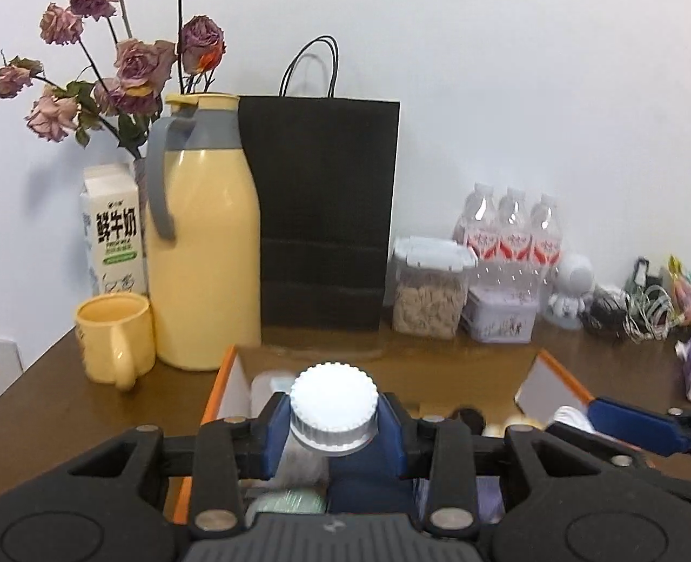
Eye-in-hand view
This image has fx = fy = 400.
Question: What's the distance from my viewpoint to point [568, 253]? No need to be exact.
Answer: roughly 0.67 m

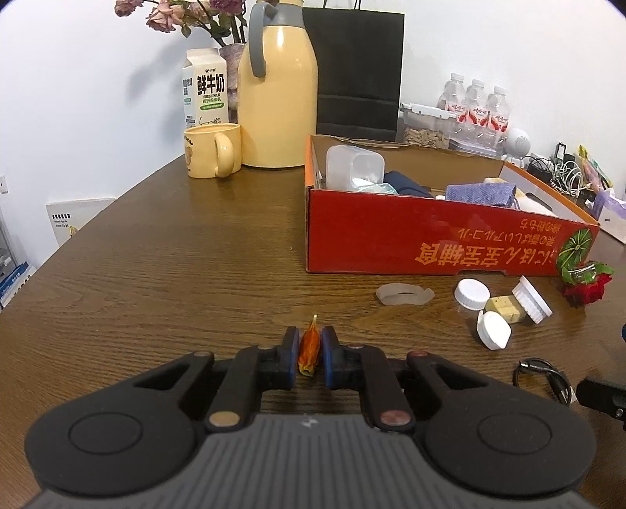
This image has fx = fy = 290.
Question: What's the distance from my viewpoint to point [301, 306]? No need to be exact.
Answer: roughly 0.20 m

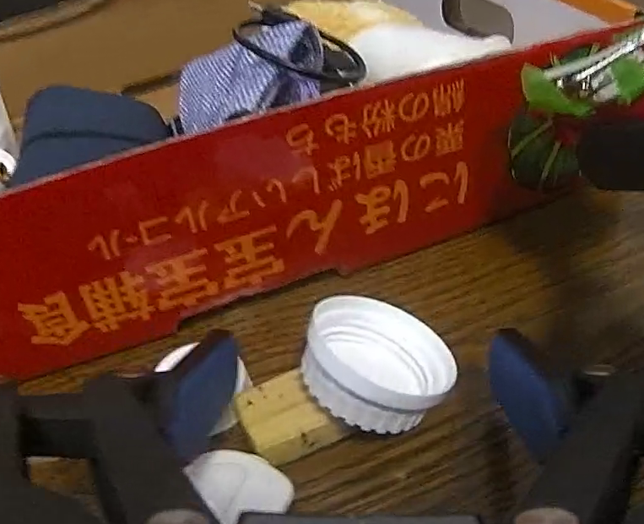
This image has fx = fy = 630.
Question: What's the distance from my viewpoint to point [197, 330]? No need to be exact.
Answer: roughly 0.21 m

